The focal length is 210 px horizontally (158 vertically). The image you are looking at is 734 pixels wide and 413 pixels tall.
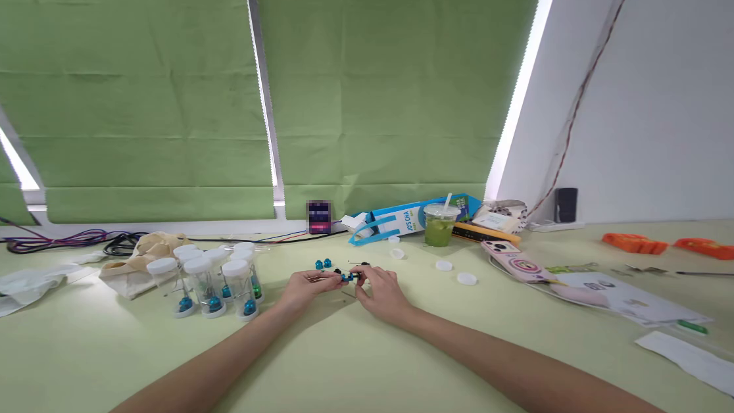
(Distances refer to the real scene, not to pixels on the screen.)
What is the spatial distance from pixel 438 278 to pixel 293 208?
49.1 cm

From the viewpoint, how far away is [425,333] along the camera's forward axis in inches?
11.24

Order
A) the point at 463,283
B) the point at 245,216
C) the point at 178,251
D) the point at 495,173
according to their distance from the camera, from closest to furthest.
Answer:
the point at 178,251 < the point at 463,283 < the point at 245,216 < the point at 495,173

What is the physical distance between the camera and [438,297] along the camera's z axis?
40.7 cm

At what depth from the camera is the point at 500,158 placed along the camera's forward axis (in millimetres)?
712

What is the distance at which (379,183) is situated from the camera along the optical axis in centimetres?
66.4

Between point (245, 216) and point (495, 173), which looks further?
point (495, 173)

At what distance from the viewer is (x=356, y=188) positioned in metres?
0.651

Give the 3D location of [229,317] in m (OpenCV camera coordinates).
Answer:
(-0.229, 0.246, 0.325)

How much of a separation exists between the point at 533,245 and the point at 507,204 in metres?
0.184

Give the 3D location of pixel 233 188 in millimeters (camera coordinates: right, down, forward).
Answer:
(-425, -76, 629)

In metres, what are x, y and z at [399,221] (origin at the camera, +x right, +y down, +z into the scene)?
(0.099, 0.063, 0.655)

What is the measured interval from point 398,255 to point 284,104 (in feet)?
2.107

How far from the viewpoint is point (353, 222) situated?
65.7 centimetres

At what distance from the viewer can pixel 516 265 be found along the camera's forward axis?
1.621ft

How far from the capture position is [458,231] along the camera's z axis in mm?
690

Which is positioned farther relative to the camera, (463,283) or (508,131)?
(508,131)

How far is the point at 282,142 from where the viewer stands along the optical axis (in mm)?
620

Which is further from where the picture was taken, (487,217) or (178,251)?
(487,217)

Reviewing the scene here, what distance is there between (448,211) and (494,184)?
0.297 metres

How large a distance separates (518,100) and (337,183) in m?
0.604

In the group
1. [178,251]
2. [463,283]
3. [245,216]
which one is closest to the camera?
[178,251]

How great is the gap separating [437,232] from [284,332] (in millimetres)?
473
